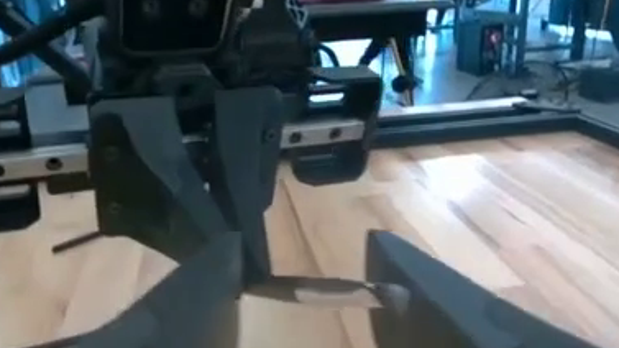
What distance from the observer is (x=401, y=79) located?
4.254 feet

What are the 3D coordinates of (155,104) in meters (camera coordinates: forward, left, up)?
(0.193, 0.057, 0.026)

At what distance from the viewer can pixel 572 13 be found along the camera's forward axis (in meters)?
4.256

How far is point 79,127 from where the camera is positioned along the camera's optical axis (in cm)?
22.0

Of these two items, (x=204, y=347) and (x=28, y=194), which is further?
(x=28, y=194)

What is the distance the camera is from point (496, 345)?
0.216ft

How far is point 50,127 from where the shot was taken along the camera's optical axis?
0.205 m

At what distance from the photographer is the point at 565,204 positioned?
0.505 metres

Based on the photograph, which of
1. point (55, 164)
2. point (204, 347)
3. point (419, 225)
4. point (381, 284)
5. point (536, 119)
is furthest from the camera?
point (536, 119)

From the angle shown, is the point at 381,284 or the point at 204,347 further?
the point at 381,284

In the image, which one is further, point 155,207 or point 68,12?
point 68,12

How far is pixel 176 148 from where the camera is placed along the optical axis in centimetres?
18.5

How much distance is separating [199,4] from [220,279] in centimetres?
14.9

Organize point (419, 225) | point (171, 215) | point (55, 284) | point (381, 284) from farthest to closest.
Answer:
1. point (419, 225)
2. point (55, 284)
3. point (171, 215)
4. point (381, 284)

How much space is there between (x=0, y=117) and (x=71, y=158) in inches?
1.20

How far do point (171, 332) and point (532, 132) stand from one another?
705 mm

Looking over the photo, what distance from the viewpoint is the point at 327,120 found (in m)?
0.248

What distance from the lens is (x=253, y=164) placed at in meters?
0.190

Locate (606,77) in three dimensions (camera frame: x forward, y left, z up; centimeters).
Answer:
(394.4, -207.1, 67.7)

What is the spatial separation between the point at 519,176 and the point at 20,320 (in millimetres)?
477

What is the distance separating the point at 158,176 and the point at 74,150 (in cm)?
5.0

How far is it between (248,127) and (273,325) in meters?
0.185

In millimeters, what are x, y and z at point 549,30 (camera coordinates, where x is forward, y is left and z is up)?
(4434, -1896, 1149)
